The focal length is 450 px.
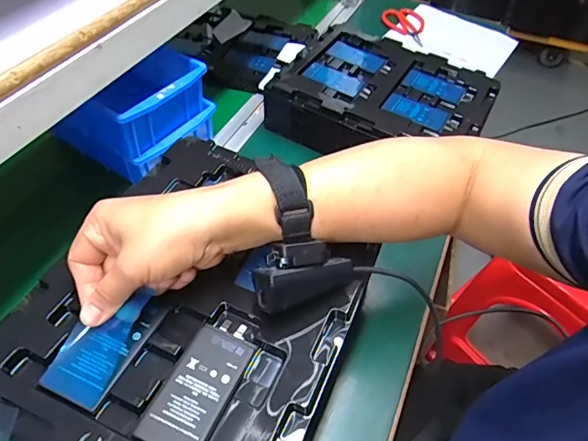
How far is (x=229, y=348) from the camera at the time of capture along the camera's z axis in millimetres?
327

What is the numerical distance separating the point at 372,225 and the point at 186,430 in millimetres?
188

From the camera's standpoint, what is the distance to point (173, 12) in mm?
446

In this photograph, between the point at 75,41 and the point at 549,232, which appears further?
the point at 75,41

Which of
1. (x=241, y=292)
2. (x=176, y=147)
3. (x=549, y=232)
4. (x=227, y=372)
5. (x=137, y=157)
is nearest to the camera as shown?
(x=549, y=232)

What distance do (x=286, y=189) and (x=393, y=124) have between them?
0.289 meters

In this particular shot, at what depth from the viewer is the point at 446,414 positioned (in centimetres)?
48.9

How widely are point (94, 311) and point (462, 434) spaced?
0.987 feet

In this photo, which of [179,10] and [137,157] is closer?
[179,10]

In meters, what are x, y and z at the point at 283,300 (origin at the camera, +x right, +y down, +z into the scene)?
(-0.007, 0.055, 0.316)

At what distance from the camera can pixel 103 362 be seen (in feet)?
1.031

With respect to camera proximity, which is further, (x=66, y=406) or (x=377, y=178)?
(x=377, y=178)

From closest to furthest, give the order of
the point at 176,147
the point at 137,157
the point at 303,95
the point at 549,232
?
the point at 549,232 → the point at 176,147 → the point at 137,157 → the point at 303,95

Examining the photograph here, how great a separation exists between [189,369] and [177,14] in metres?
0.339

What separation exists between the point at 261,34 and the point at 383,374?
0.607 metres

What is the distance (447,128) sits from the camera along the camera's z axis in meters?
0.571

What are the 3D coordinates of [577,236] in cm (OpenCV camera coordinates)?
(17.6, 1.0, 26.9)

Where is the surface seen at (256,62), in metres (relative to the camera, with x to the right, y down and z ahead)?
(-0.061, -0.259, 0.735)

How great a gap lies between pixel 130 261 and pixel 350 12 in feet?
2.596

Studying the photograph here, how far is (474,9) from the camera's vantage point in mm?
2081

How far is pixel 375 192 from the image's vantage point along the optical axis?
0.332 meters

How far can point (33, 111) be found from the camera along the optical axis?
345 millimetres

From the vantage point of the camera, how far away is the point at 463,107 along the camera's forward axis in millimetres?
602
